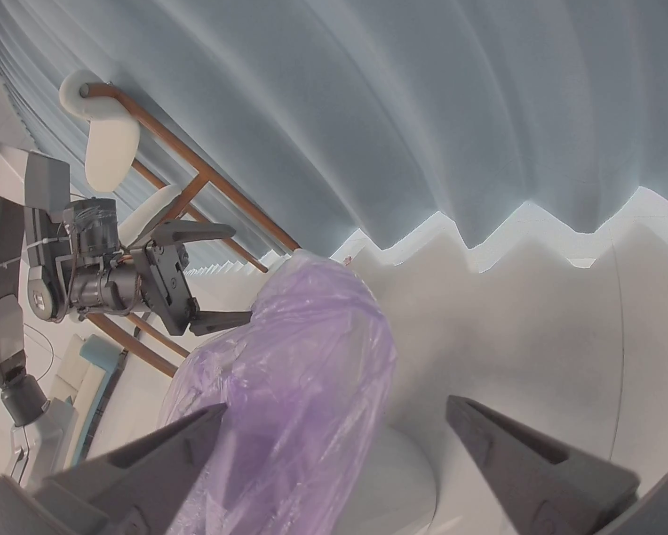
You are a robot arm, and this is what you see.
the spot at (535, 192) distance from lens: 11.7 inches
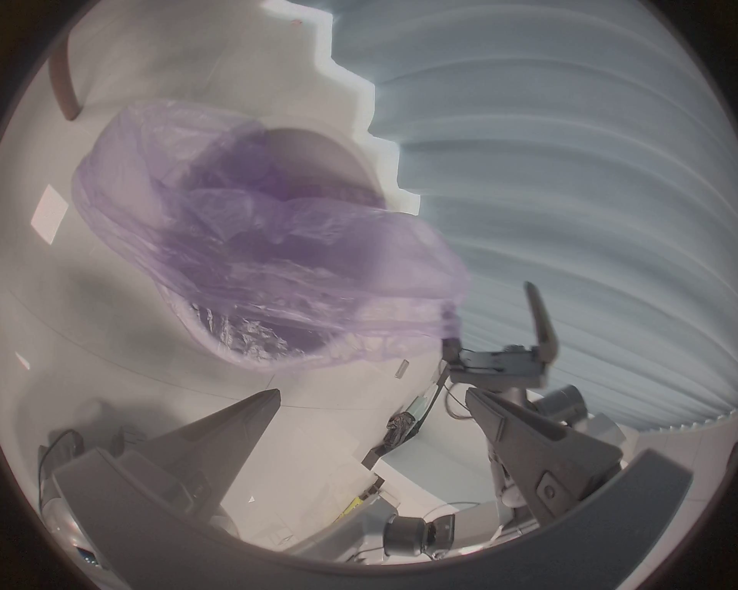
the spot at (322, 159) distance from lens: 14.7 inches
